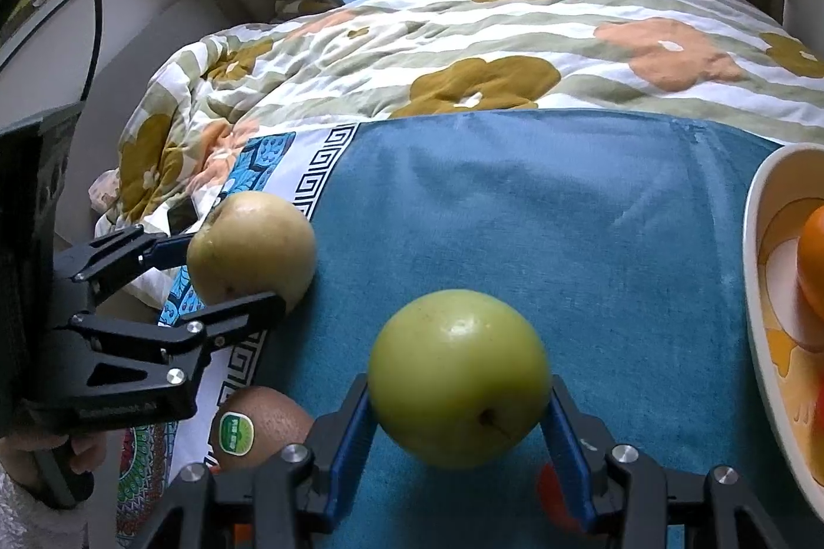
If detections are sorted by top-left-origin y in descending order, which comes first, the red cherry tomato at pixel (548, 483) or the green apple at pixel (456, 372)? the red cherry tomato
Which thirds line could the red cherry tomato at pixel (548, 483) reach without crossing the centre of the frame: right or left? right
